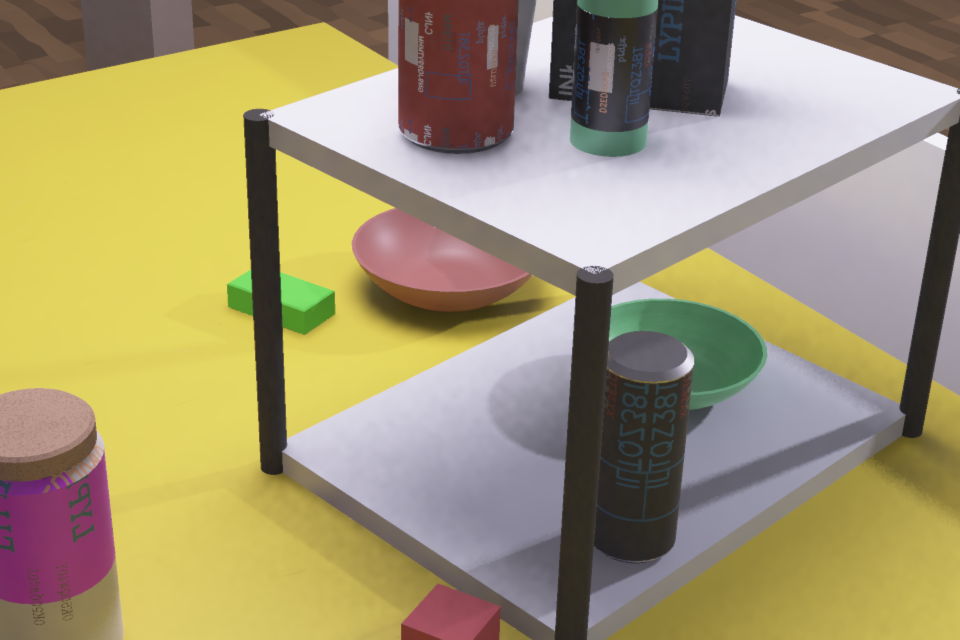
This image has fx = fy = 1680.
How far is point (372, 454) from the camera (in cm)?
109.2
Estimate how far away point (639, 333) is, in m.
0.97
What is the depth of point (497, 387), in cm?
116.6
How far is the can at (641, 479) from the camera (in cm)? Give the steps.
Actual size: about 13.9 cm
Edges: (635, 562), (652, 331)
Size in the image = sqrt((652 - 635)^2 + (562 - 331)^2) = 232 px
Distance from the camera = focal length * actual size / size in the image = 1680 * 13.9 / 232 = 100.7 cm
